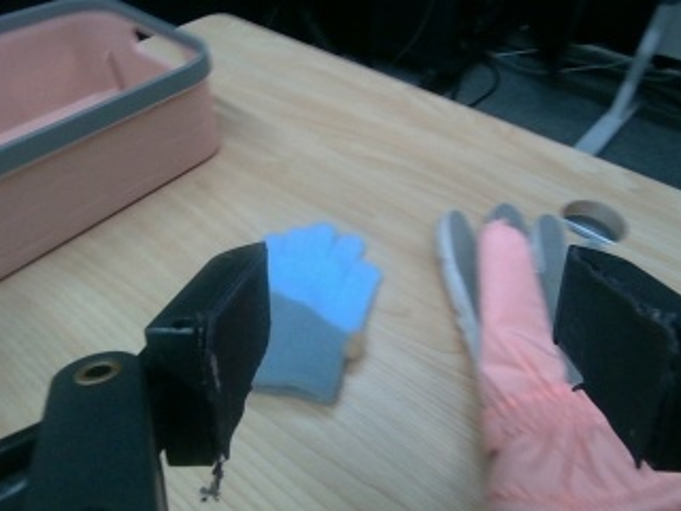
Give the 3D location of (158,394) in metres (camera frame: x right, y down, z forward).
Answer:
(-0.026, 0.020, 0.069)

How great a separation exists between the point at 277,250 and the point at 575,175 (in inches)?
10.47

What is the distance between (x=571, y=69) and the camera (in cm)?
173.8

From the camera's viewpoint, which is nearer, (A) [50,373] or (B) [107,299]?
(A) [50,373]

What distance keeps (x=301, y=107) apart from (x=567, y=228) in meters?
0.280

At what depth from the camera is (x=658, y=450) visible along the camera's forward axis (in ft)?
0.220

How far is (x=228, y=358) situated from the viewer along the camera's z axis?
0.075 m

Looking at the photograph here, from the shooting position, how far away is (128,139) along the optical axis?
0.339 metres

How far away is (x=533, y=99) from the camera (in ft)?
5.249

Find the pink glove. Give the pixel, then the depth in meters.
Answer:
(524, 360), 0.228 meters

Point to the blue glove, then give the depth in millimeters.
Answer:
[316, 292], 300 millimeters

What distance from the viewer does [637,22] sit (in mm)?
1404

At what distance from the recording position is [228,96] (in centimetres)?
48.5

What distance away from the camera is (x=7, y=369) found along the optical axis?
0.282 m

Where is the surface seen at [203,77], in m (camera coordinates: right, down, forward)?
(-0.104, -0.136, 0.359)

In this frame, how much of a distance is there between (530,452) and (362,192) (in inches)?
9.42

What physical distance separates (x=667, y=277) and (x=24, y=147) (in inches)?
16.94

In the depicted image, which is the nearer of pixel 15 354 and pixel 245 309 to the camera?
pixel 245 309

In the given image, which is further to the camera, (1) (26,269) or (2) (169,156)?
(2) (169,156)
